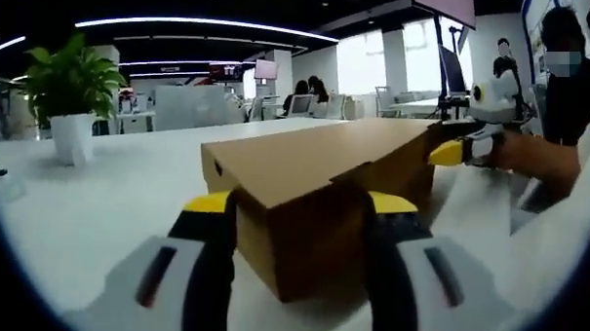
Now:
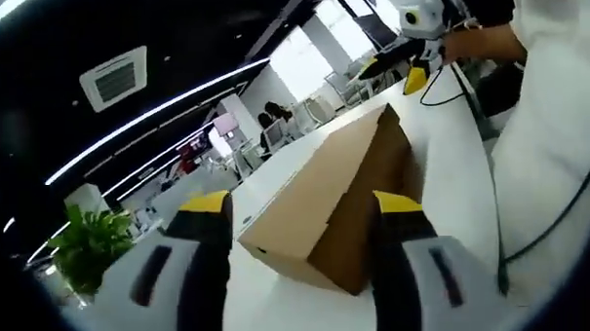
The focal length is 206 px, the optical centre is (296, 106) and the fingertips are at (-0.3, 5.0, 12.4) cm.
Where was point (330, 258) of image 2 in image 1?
[289, 234]
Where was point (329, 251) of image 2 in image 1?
[292, 225]
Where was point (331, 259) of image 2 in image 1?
[289, 236]
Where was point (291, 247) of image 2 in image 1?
[255, 184]
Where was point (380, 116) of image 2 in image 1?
[424, 130]
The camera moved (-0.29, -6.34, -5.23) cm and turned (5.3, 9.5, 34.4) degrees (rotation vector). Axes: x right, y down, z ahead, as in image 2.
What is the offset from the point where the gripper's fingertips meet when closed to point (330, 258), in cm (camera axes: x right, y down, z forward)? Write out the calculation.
Match in image 1: (289, 234)
Lens distortion: too large to triangulate
Depth by eye ≈ 14.3 cm
Right of the camera ≈ 3.0 cm
Down from the camera ≈ 13.4 cm
From the fingertips = (right, down, depth) - fingertips = (3.0, 13.4, 14.3) - (-0.3, 5.0, 12.4) = (3.3, 8.4, 1.9) cm
If I closed now, would that point be between the fingertips? no
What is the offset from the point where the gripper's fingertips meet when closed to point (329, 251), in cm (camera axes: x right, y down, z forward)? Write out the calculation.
Match in image 1: (292, 225)
Lens distortion: too large to triangulate
Depth by eye ≈ 14.6 cm
Right of the camera ≈ 2.9 cm
Down from the camera ≈ 12.8 cm
From the fingertips = (right, down, depth) - fingertips = (2.9, 12.8, 14.6) - (-0.3, 5.0, 12.4) = (3.2, 7.8, 2.2) cm
If I closed now, would that point be between the fingertips? no
